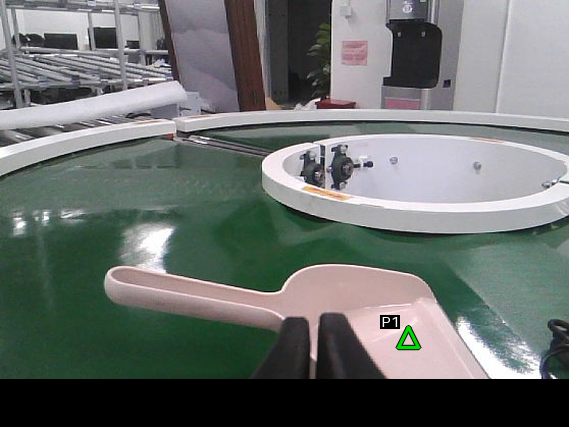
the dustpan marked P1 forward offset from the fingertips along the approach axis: 272 millimetres.
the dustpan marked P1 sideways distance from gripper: Right 89 millimetres.
